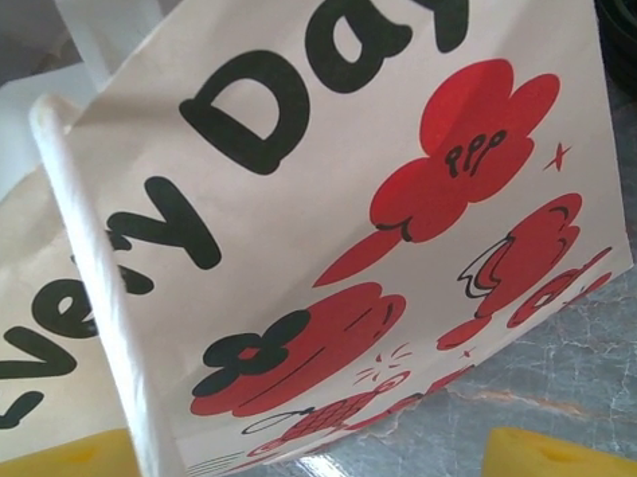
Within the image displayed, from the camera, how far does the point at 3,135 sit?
0.407ft

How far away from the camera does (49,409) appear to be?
0.372ft

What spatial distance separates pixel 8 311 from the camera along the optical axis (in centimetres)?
9.2

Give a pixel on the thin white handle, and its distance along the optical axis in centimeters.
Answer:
(114, 339), 6.8 centimeters

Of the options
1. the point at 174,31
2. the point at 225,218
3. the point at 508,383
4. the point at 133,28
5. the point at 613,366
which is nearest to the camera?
the point at 174,31

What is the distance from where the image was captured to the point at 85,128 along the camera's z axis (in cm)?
7.3

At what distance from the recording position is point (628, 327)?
0.252 m

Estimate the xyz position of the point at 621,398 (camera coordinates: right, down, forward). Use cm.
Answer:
(14.4, 7.6, 24.6)

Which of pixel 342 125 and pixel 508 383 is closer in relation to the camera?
pixel 342 125

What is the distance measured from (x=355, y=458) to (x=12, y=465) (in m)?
0.259

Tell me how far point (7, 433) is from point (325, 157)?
93 millimetres

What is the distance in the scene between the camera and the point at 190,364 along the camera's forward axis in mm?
113

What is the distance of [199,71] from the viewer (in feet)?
0.241

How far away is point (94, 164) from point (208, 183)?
0.017m

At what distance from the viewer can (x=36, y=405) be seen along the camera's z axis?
111mm

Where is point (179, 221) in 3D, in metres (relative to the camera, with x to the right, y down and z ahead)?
(-0.023, -0.003, 0.087)

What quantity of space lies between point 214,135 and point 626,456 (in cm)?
25.3
